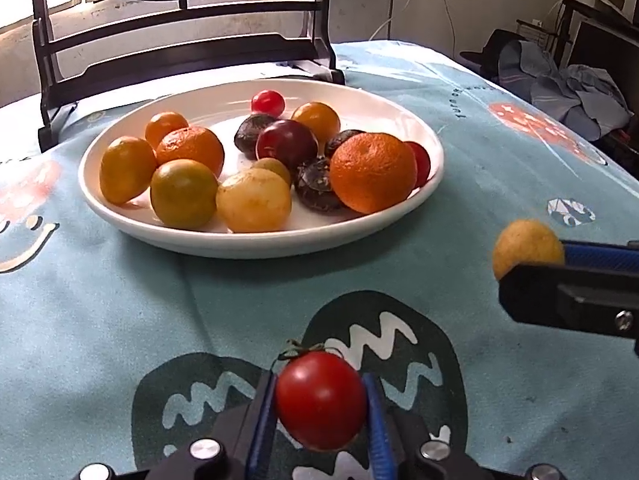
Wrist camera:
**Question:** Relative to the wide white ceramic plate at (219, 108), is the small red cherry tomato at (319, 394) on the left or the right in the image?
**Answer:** right

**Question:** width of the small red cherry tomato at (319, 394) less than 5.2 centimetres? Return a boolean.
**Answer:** true

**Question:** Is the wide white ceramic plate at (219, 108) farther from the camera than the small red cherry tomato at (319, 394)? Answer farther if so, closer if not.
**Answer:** farther

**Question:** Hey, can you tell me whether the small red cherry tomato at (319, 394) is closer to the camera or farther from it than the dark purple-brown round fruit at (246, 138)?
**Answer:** closer

